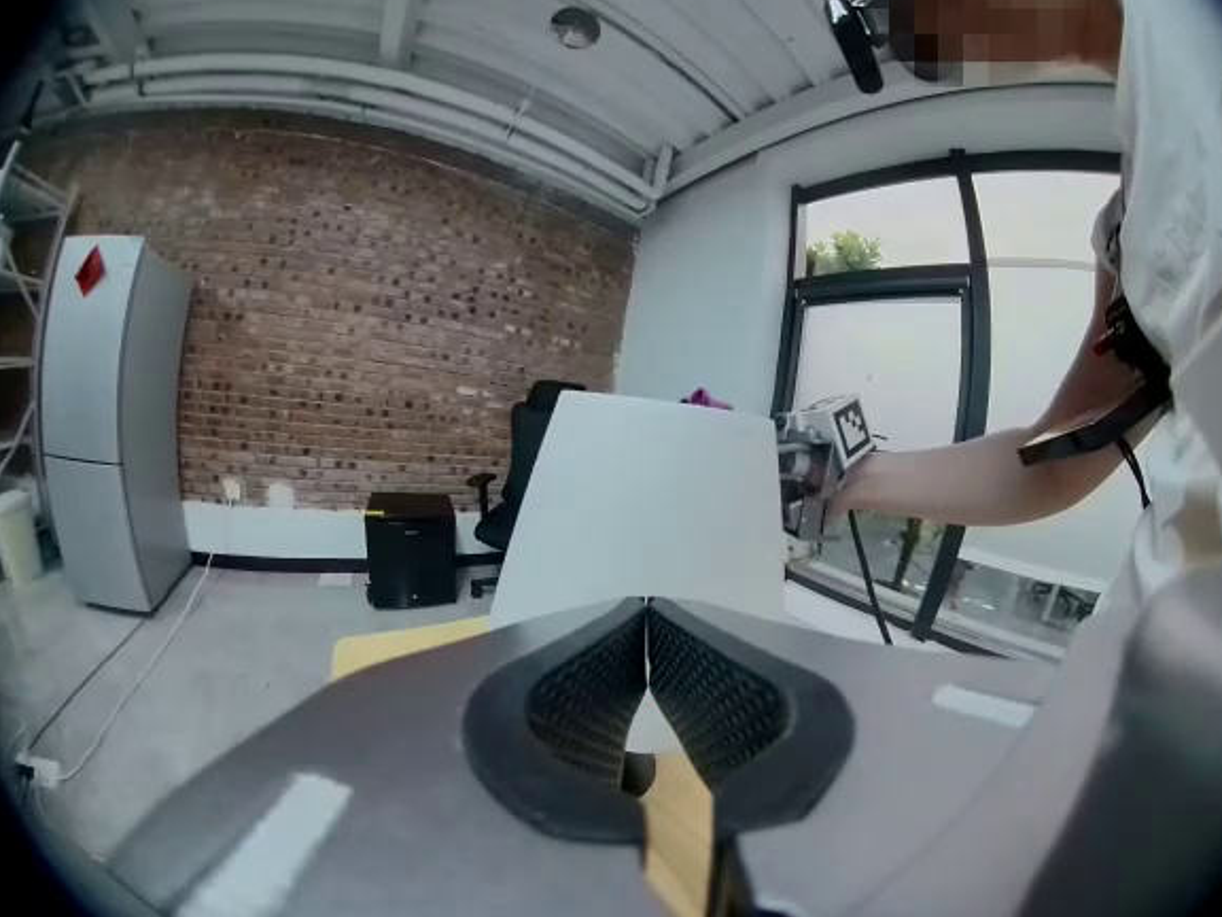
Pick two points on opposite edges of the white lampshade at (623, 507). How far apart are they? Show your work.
Actual size ≈ 15.6 cm
Endpoints: (520, 510), (779, 504)
Size in pixels = √((779 − 520)² + (510 − 504)²) = 259 px
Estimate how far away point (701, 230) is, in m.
1.745
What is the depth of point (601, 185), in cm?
166.4
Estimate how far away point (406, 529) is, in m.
1.224
